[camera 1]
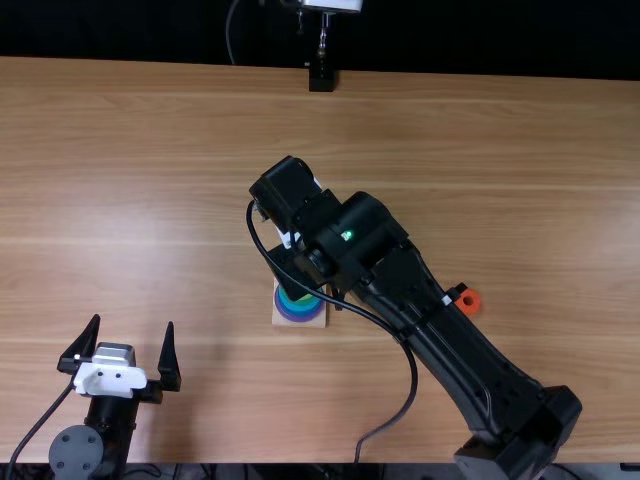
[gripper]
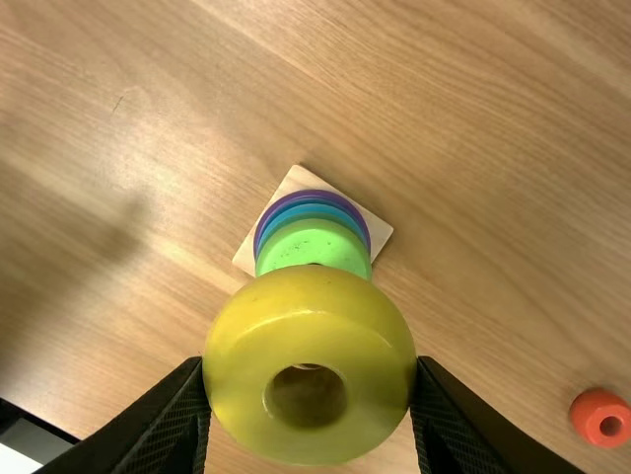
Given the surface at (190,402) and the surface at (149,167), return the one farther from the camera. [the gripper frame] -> surface at (149,167)
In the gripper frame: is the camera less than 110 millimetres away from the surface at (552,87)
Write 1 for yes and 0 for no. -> 0
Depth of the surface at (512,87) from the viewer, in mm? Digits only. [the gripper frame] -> 271
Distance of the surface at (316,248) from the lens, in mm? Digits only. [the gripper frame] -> 166
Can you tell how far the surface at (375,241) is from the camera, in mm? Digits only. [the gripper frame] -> 269
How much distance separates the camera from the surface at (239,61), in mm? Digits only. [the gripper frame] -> 267
